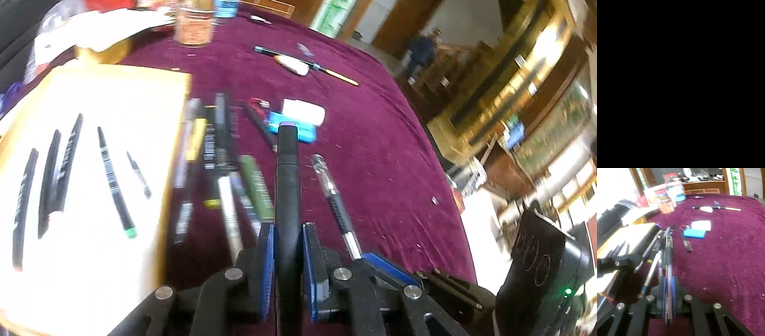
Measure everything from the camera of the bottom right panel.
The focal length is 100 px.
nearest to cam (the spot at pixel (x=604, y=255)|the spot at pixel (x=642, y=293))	The spot at pixel (x=642, y=293).
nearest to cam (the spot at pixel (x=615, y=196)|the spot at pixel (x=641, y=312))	The spot at pixel (x=641, y=312).
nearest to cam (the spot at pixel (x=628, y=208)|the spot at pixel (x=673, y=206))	The spot at pixel (x=673, y=206).
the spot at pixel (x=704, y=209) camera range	41.3 cm.
